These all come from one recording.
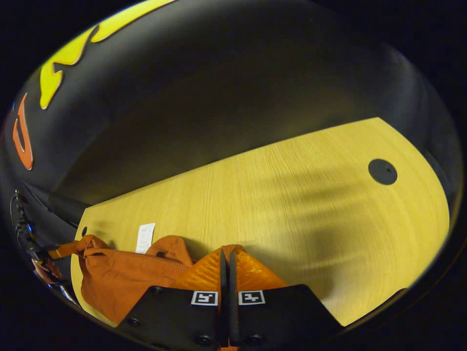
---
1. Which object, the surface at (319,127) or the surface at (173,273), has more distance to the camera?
surface at (319,127)
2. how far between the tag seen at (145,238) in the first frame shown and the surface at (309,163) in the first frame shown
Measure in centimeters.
32.8
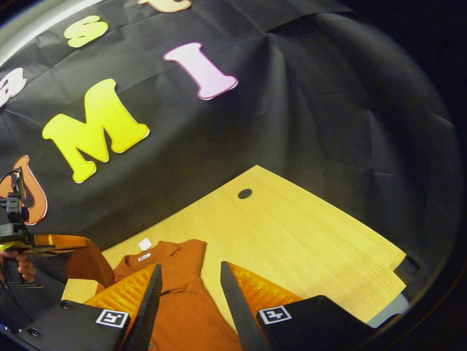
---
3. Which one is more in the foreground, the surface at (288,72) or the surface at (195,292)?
surface at (195,292)
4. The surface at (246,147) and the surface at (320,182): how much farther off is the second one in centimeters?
24.0
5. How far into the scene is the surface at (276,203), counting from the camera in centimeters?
53.8
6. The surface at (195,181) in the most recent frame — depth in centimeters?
70.4
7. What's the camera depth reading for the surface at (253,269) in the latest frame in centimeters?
36.5
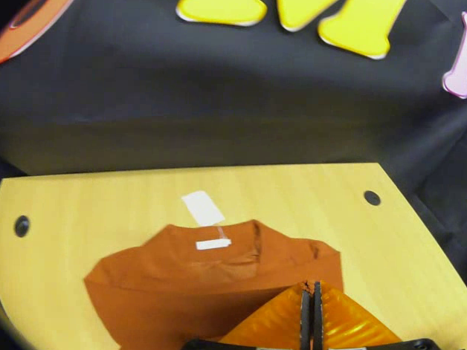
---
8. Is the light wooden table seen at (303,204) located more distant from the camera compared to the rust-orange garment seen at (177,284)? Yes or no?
Yes.
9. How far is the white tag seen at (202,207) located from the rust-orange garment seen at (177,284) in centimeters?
18.3
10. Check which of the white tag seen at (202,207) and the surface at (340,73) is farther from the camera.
white tag seen at (202,207)
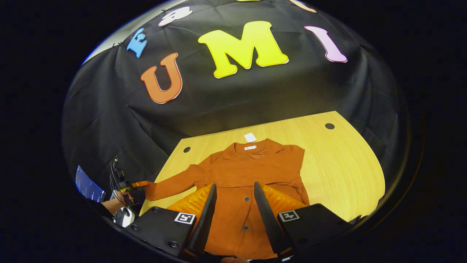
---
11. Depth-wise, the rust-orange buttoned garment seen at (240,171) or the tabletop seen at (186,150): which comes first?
rust-orange buttoned garment
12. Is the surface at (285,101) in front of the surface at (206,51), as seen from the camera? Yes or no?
No.
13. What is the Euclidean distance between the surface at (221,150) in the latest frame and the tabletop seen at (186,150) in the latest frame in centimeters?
26.3
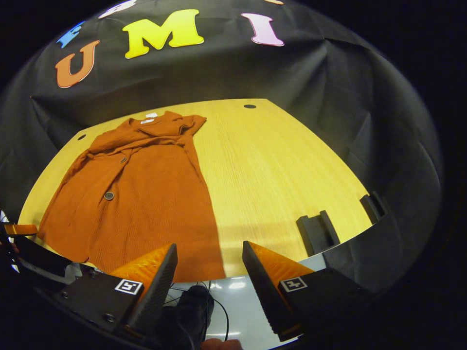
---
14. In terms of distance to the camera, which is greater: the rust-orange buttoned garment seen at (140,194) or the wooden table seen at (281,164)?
wooden table
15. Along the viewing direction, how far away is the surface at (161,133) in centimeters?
38.2
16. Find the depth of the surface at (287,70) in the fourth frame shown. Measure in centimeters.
42.9
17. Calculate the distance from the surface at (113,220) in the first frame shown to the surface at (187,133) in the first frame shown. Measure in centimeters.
33.5
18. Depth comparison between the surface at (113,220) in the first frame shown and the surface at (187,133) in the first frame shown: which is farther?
surface at (113,220) in the first frame shown
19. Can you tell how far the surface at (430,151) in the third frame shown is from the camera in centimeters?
60.5
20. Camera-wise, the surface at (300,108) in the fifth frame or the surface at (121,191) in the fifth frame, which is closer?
surface at (121,191) in the fifth frame
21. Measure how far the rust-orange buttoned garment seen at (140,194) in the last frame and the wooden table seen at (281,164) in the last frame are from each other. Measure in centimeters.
29.6
